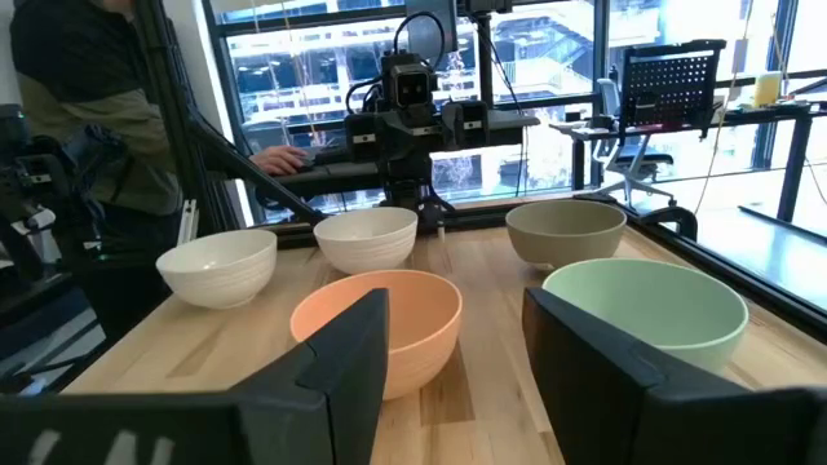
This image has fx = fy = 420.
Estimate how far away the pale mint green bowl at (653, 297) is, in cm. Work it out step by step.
True span: about 15.0 cm
Opposite edges: (583, 262), (739, 340)
Span in pixels = sqrt((739 - 583)^2 + (340 - 262)^2) = 174 px
Distance from the camera = focal length * true span / span in pixels = 420 * 15.0 / 174 = 36.2 cm
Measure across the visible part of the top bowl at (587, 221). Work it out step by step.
True span: about 13.4 cm
Opposite edges: (509, 233), (622, 233)
Span in pixels = 622 - 509 = 113 px
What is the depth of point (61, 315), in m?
1.435
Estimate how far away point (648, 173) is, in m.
3.434
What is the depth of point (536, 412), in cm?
33.6
